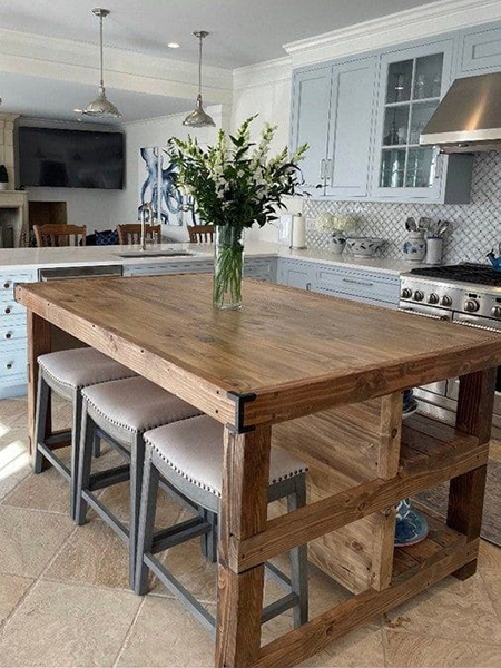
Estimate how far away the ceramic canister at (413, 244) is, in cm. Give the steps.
Edge pixels: (414, 231), (414, 261)
True span: about 22.2 cm
Span in the image = 261 - 231 = 30 px
Focal length: about 610 px
Distance from the camera = focal length * true span / span in the image = 610 * 22.2 / 30 = 451.4 cm
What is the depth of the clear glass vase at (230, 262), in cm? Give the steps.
Edge pixels: (230, 226), (226, 309)
True span: about 30.9 cm
Span in the image = sqrt((230 - 226)^2 + (309 - 226)^2) = 83 px
Distance from the camera = focal length * true span / span in the image = 610 * 30.9 / 83 = 227.1 cm
